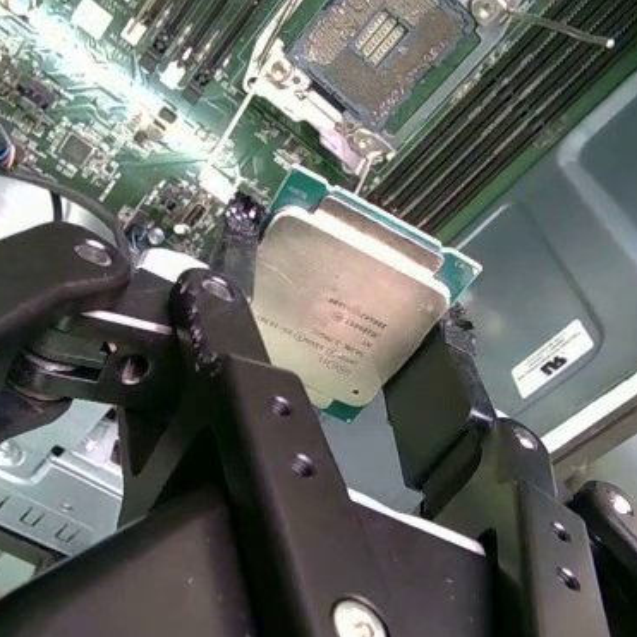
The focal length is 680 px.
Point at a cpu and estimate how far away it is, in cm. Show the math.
Location: (349, 301)
Edges: (255, 256), (418, 346)
Size in pixels = sqrt((418 - 255)**2 + (346 - 256)**2) = 186 px
Actual size ~ 4.1 cm
Distance from the camera = focal length * actual size / size in pixels = 680 * 4.1 / 186 = 15.0 cm
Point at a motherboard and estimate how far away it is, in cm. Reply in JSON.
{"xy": [114, 59], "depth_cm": 28.2}
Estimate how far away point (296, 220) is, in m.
0.136
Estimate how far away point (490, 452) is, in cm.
12.0
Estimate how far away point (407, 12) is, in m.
0.267
